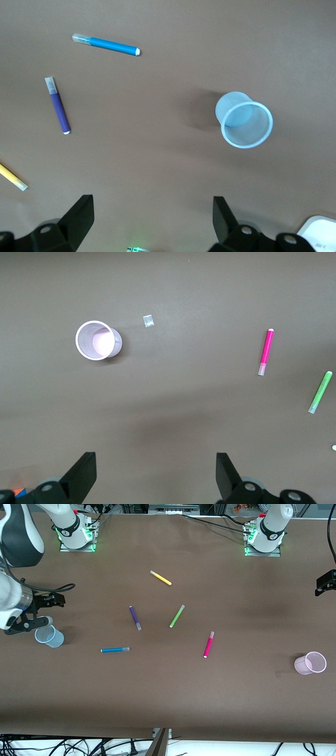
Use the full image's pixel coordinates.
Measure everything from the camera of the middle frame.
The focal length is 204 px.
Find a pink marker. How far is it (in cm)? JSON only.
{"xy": [266, 351], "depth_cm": 56.5}
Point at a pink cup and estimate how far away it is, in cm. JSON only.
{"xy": [98, 340], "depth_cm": 54.9}
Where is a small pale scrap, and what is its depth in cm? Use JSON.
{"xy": [148, 320], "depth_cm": 55.3}
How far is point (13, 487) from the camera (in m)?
0.616
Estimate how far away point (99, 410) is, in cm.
58.7
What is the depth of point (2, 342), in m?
0.552
